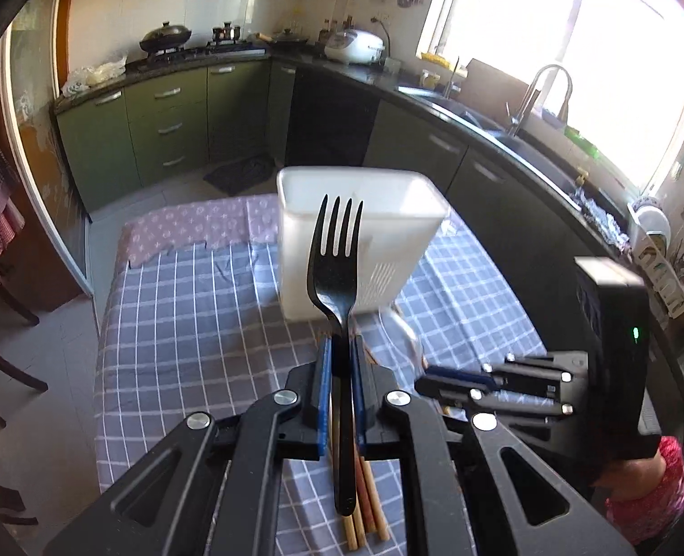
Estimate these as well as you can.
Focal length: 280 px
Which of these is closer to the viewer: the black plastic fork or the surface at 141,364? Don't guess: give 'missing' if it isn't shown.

black plastic fork

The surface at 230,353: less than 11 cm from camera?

No.

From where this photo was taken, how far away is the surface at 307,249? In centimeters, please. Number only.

21.1

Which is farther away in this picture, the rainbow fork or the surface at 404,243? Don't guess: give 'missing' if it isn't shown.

missing

